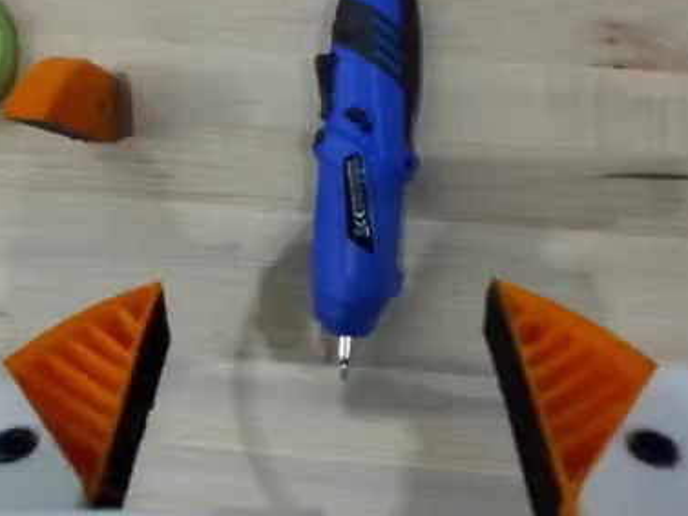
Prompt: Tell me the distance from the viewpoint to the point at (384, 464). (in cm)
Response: Roughly 39.2 cm from the viewpoint.

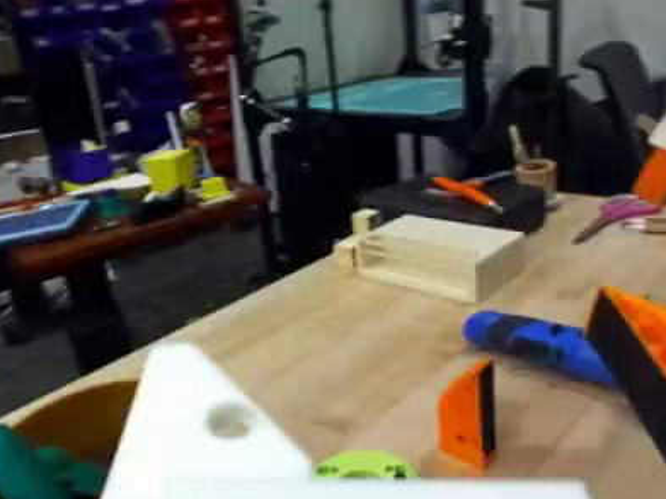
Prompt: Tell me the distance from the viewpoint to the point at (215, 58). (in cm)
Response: Roughly 382.9 cm from the viewpoint.

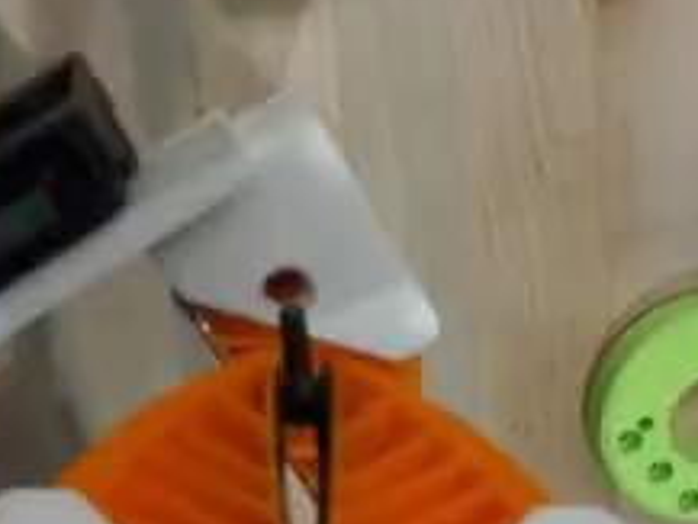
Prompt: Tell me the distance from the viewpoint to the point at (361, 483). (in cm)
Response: Roughly 16.9 cm from the viewpoint.

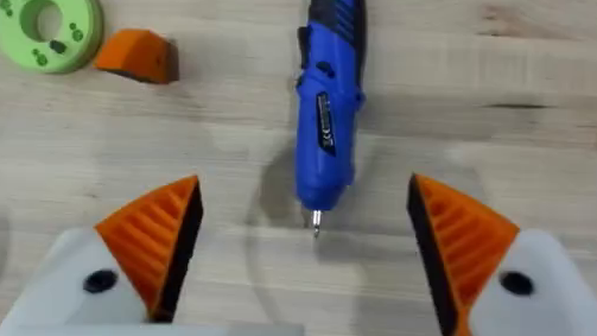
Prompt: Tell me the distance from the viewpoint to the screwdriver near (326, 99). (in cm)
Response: Roughly 34.0 cm from the viewpoint.

